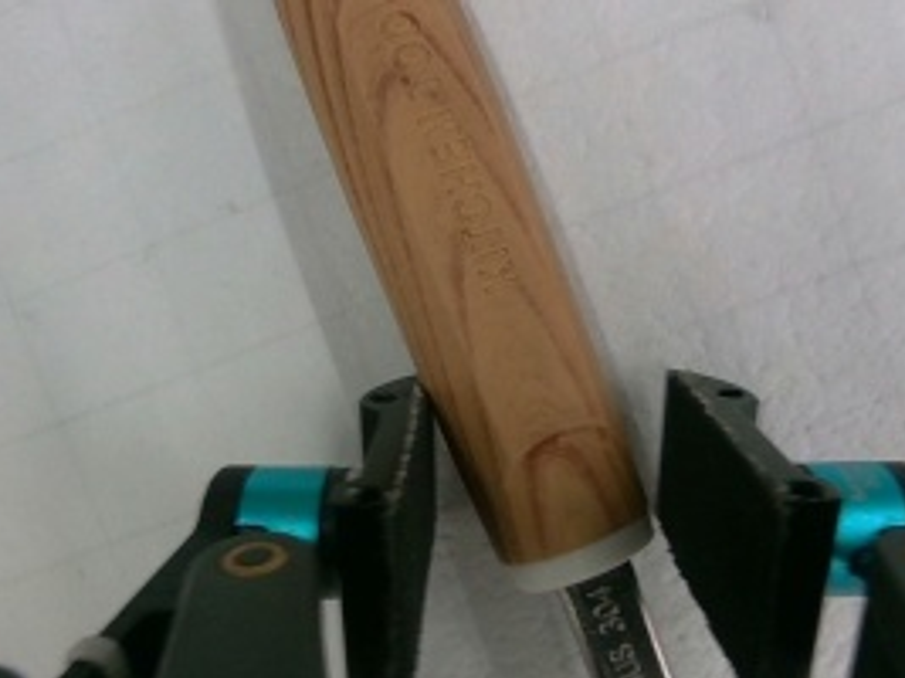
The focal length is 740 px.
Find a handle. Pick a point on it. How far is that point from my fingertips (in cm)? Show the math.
Where the fingertips would meet: pixel (531, 449), depth ≈ 11.2 cm
Handle: pixel (388, 55), depth ≈ 9.5 cm
Ahead = object depth - fingertip depth = 9.5 - 11.2 = -1.7 cm
Right of the fingertips ≈ -2.0 cm
Down from the fingertips ≈ -5.2 cm
Straight-line distance = √(ahead² + right² + down²) = √((-1.7)² + (-2.0)² + (-5.2)²) = 5.8 cm
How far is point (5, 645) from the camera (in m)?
0.117
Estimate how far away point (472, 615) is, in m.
0.113
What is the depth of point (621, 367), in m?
0.108
